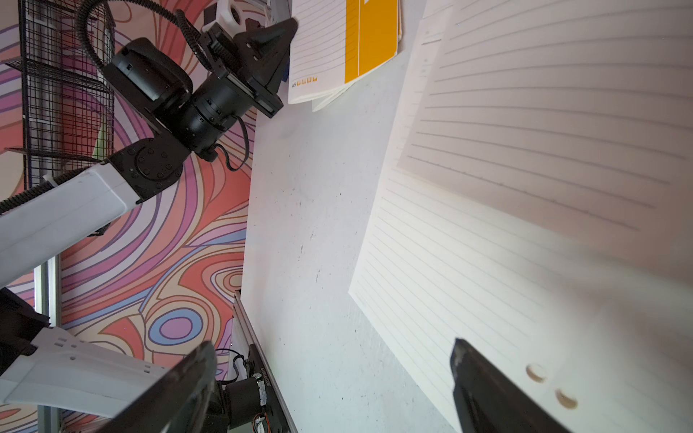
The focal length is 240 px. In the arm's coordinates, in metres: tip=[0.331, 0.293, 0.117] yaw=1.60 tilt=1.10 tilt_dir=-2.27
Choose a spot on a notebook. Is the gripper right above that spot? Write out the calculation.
Notebook: pixel (581, 325)
Where the gripper would land: (471, 321)
Gap right in the image ≈ 0.050 m
Gap up in the image ≈ 0.008 m
Image right, in the arm's axes = (cos(yaw), sin(yaw)) = (cos(1.60), sin(1.60)) = (-0.029, 1.000)
Image up, in the arm's axes = (-sin(yaw), cos(yaw)) = (-1.000, -0.029)
Move = gap right × image right + gap up × image up = 0.050 × (-0.029, 1.000) + 0.008 × (-1.000, -0.029) = (-0.009, 0.050) m
Target = tip + move = (0.331, 0.293) + (-0.009, 0.050) = (0.322, 0.343) m
Length of the move = √((-0.009)² + 0.050²) = 0.051 m
Lined up (within 0.02 m)? 0.051 ≥ 0.02, so no
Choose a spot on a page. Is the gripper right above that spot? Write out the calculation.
Page: pixel (552, 130)
Where the gripper would land: (471, 321)
Gap right in the image ≈ 0.052 m
Gap up in the image ≈ 0.094 m
Image right, in the arm's axes = (cos(yaw), sin(yaw)) = (cos(1.60), sin(1.60)) = (-0.029, 1.000)
Image up, in the arm's axes = (-sin(yaw), cos(yaw)) = (-1.000, -0.029)
Move = gap right × image right + gap up × image up = 0.052 × (-0.029, 1.000) + 0.094 × (-1.000, -0.029) = (-0.096, 0.049) m
Target = tip + move = (0.331, 0.293) + (-0.096, 0.049) = (0.235, 0.342) m
Length of the move = √((-0.096)² + 0.049²) = 0.108 m
Lined up (within 0.02 m)? 0.108 ≥ 0.02, so no
